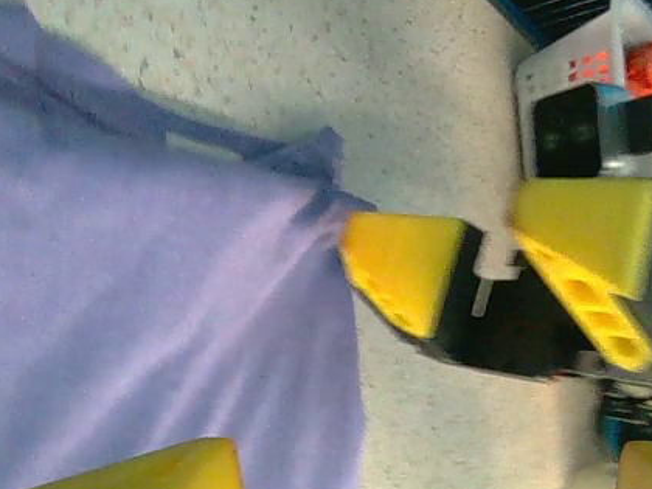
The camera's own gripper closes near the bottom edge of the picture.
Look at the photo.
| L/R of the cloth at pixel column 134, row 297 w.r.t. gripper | left |
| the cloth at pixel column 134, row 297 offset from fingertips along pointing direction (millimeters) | 97 |
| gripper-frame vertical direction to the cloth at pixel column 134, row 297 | down |
